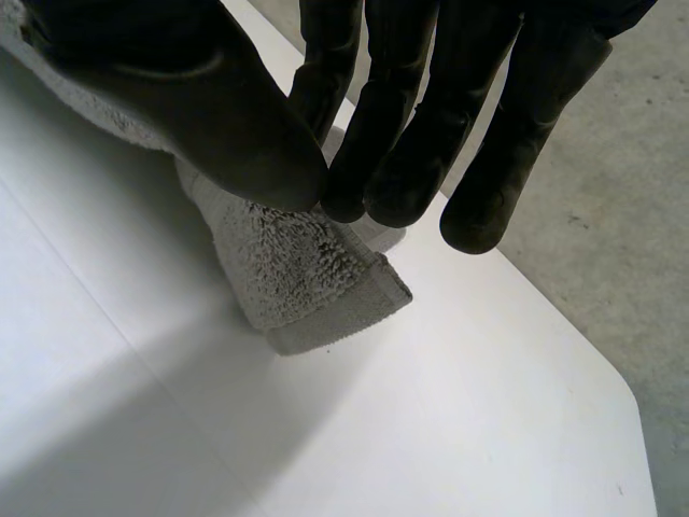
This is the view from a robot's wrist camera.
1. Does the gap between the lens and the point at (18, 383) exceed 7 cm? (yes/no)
yes
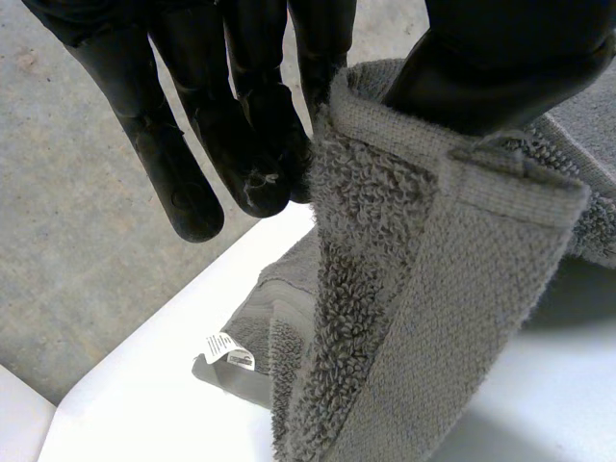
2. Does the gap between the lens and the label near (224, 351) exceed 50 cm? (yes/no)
no
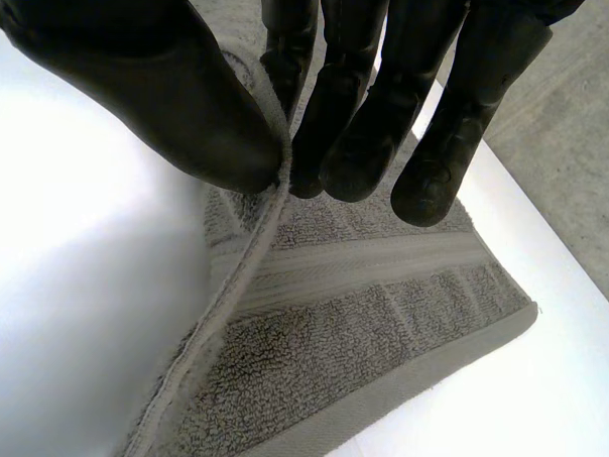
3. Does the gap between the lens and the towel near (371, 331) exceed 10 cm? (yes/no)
yes
